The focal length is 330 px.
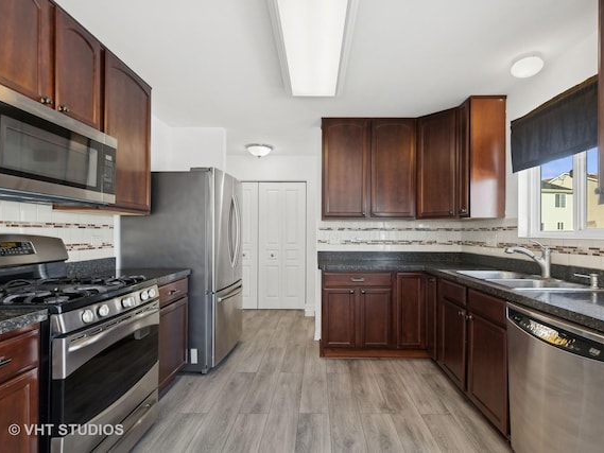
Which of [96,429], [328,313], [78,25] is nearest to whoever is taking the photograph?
[96,429]

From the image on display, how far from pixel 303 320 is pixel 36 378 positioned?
11.3 feet

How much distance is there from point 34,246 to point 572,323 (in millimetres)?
2776

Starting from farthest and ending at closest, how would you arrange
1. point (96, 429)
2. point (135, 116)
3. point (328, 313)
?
point (328, 313) > point (135, 116) > point (96, 429)

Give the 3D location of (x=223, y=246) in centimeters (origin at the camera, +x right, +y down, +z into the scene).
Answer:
(-70, 18, 304)

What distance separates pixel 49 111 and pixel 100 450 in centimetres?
160

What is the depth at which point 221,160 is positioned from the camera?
12.2 feet

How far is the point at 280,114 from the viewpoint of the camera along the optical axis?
3.29 metres

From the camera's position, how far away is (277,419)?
2184mm

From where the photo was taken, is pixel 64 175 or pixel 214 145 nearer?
pixel 64 175

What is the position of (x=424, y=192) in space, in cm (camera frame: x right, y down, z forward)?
(123, -34, 332)

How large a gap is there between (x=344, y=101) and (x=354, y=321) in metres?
2.04

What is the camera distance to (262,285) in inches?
204

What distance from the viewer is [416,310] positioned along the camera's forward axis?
3.12 metres

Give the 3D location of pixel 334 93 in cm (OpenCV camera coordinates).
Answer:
(26, -102, 256)

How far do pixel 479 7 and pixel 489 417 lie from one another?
232cm

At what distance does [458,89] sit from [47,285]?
123 inches

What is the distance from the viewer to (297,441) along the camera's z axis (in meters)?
1.95

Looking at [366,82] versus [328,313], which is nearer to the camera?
[366,82]

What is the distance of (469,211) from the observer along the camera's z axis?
286 cm

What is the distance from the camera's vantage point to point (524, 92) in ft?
8.43

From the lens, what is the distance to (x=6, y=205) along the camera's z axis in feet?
6.30

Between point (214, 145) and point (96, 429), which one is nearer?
point (96, 429)
